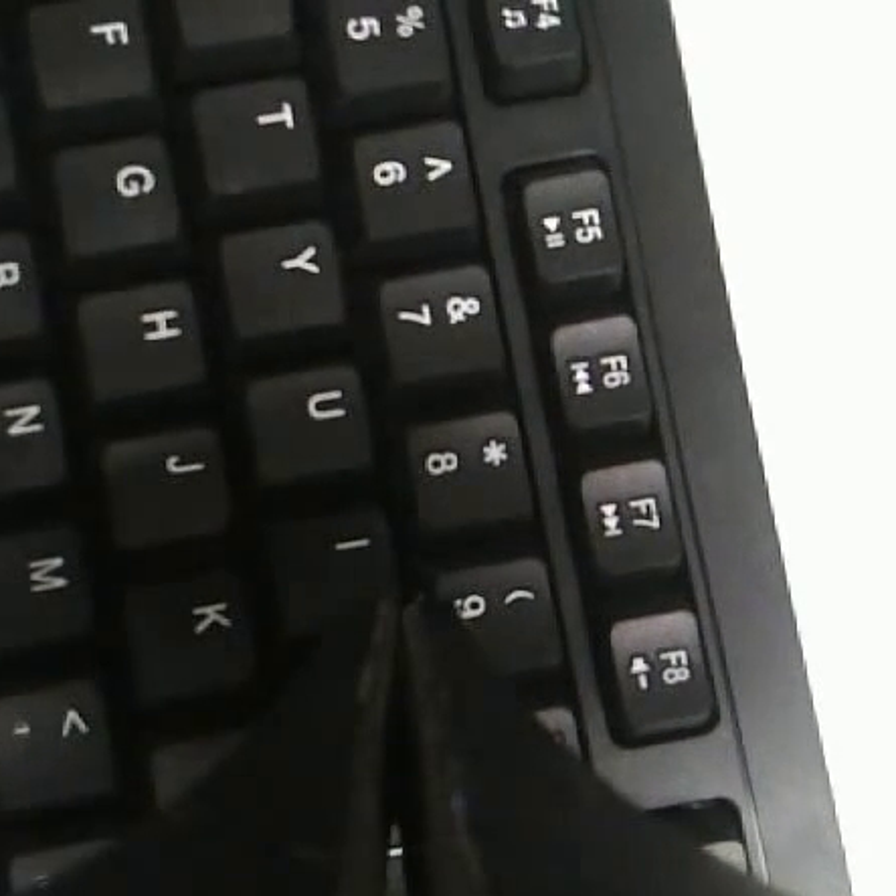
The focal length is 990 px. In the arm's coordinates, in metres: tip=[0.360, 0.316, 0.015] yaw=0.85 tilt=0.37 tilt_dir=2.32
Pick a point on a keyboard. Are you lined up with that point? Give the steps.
Keyboard: pixel (144, 342)
Where the gripper would land: (394, 710)
Gap right in the image ≈ -0.033 m
Gap up in the image ≈ 0.047 m
Image right, in the arm's axes = (cos(yaw), sin(yaw)) = (cos(0.85), sin(0.85)) = (0.660, 0.751)
Image up, in the arm's axes = (-sin(yaw), cos(yaw)) = (-0.751, 0.660)
Move = gap right × image right + gap up × image up = -0.033 × (0.660, 0.751) + 0.047 × (-0.751, 0.660) = (-0.057, 0.006) m
Target = tip + move = (0.360, 0.316) + (-0.057, 0.006) = (0.303, 0.322) m
Length of the move = √((-0.057)² + 0.006²) = 0.057 m
Lined up (within 0.02 m)? 0.057 ≥ 0.02, so no
